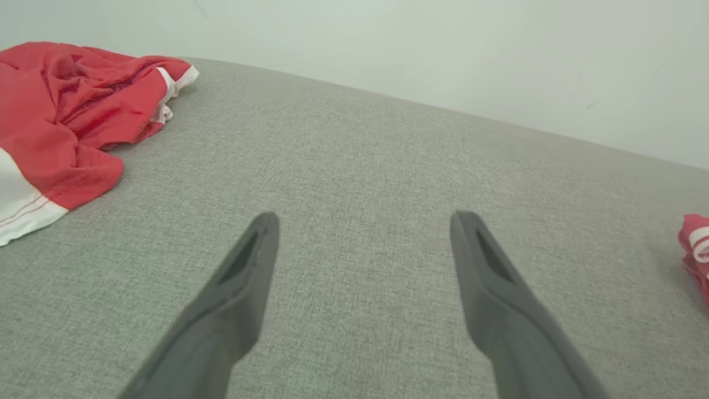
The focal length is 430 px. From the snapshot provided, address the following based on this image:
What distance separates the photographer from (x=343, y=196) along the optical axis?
0.904ft

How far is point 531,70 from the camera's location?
583 mm

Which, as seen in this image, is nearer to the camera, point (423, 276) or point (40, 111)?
point (423, 276)

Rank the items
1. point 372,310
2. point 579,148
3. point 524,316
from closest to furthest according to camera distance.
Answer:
point 524,316 → point 372,310 → point 579,148

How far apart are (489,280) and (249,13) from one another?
605mm

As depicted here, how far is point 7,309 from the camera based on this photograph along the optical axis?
0.613 ft

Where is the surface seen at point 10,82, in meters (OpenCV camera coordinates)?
(-0.232, -0.079, 0.283)

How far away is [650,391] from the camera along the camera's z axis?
196 millimetres

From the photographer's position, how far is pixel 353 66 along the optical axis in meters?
0.611

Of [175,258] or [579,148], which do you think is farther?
[579,148]

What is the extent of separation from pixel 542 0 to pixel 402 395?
54.1 cm

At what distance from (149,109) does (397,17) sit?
1.245 feet

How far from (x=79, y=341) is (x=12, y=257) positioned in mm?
67

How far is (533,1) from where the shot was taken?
1.777 feet

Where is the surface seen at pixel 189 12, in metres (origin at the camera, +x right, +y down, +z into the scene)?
(-0.231, -0.263, 0.602)

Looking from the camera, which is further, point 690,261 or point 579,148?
point 579,148

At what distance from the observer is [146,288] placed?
0.204 metres

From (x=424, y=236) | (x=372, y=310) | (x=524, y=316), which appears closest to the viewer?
(x=524, y=316)

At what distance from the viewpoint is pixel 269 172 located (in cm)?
28.8

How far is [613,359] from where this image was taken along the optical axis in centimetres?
20.7

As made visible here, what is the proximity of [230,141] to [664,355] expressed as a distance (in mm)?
301

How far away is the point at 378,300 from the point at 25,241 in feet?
0.611

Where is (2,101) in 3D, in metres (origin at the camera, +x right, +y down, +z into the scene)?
(-0.222, -0.062, 0.263)
